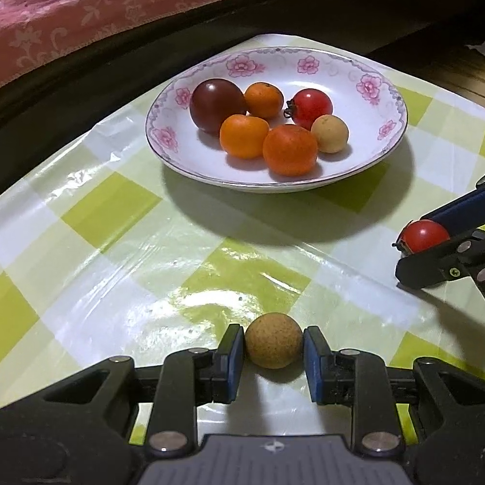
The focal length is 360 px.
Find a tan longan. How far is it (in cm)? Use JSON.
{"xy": [330, 134], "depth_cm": 22.5}
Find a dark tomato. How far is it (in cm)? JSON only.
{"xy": [217, 105], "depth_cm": 23.3}
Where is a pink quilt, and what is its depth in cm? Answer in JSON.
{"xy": [77, 0], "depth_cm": 21.3}
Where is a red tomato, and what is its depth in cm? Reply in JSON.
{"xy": [426, 236], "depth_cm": 17.2}
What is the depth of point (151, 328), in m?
0.175
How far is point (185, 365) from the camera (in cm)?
9.7
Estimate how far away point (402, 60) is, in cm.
92.0
